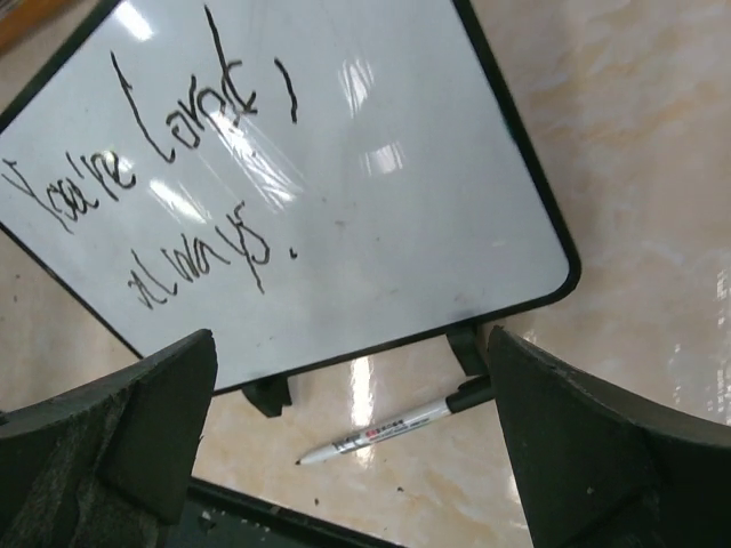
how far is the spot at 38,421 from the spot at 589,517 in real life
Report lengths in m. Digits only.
0.101
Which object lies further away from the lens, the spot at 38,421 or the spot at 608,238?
spot at 608,238
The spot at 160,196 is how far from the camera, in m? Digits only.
0.233
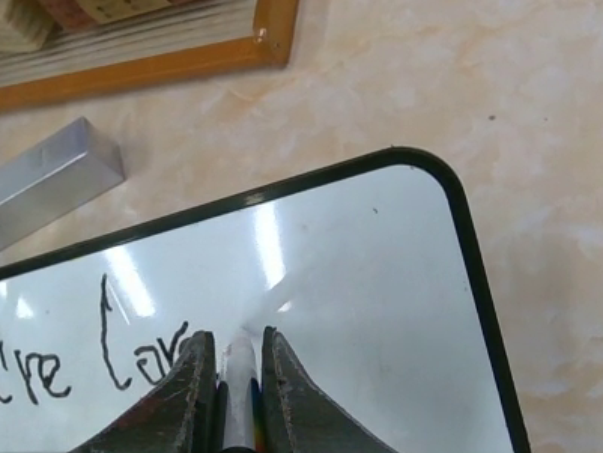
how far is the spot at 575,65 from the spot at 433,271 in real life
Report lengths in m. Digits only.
0.216
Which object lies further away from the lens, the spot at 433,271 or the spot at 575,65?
spot at 575,65
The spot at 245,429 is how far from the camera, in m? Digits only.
0.099
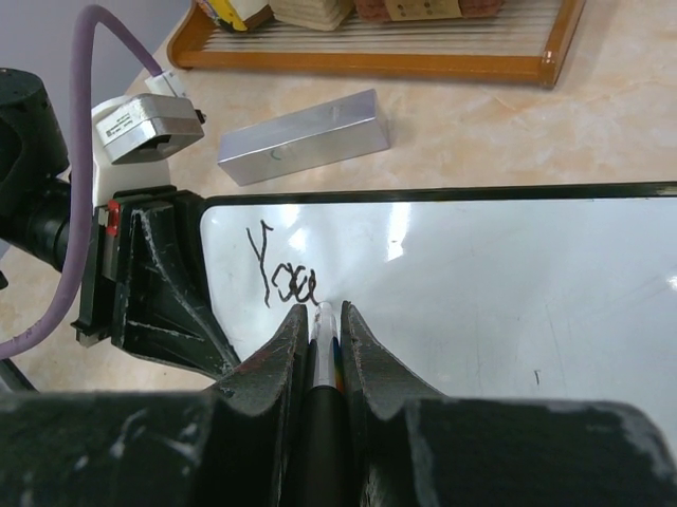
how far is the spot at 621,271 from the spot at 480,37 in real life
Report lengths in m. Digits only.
0.323
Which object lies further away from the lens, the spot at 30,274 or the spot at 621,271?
spot at 30,274
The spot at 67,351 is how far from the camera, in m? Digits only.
0.449
